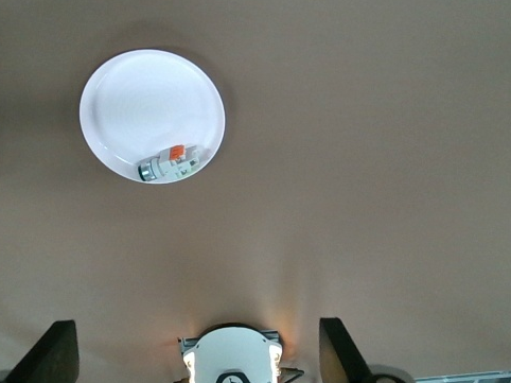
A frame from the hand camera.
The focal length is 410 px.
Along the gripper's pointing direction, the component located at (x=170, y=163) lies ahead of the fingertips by 0.38 m.
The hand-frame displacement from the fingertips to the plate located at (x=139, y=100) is 0.10 m left, 0.11 m up and 0.38 m forward.
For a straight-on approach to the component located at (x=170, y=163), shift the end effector 0.06 m left and 0.03 m up.
